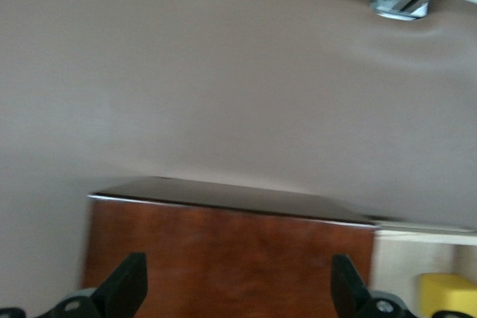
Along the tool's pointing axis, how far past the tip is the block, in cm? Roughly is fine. 18
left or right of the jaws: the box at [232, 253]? left
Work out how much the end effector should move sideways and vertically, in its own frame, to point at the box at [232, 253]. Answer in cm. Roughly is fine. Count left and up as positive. [1, -4]
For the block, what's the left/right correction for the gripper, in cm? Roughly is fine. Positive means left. -23
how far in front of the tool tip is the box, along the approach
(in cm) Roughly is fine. 11
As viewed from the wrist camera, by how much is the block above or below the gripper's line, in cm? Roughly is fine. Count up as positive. -12
